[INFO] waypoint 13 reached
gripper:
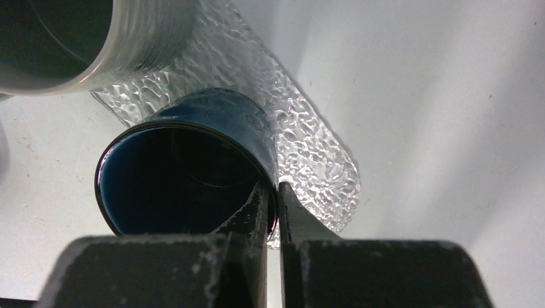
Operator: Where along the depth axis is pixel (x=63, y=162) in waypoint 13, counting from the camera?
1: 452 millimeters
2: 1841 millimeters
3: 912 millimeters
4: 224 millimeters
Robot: 4
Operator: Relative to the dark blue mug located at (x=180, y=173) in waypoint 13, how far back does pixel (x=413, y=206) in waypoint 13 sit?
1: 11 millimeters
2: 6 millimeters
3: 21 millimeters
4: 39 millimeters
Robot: 4
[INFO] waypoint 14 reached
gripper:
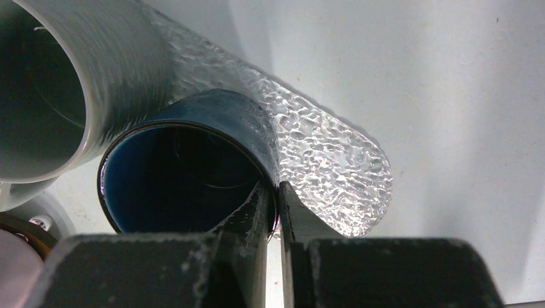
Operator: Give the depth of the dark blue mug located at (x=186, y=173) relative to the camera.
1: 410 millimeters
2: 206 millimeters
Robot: 2
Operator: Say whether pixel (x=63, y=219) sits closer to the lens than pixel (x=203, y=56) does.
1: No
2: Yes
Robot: 1
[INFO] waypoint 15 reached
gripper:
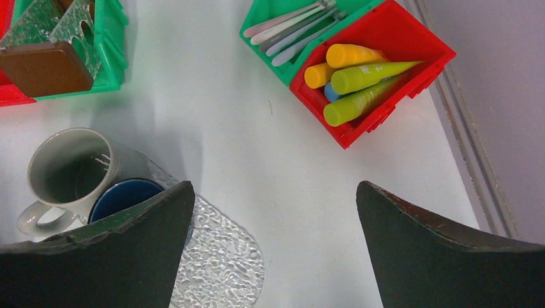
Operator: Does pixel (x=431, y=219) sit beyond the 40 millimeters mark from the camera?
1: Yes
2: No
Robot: 1
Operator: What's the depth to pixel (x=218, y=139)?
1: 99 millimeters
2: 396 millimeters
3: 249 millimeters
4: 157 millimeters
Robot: 2
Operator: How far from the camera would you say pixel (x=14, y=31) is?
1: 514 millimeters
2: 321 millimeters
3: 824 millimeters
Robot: 2
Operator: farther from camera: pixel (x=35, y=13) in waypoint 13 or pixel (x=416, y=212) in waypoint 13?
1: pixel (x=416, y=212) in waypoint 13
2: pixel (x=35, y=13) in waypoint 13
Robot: 1
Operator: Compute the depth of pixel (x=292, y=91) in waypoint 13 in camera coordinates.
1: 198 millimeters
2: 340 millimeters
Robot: 1
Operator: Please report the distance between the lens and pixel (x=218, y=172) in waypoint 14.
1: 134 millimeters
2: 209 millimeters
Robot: 2
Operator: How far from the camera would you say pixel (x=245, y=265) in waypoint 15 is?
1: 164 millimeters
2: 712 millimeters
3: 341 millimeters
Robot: 3
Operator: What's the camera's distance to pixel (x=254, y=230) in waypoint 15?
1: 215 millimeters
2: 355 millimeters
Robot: 2
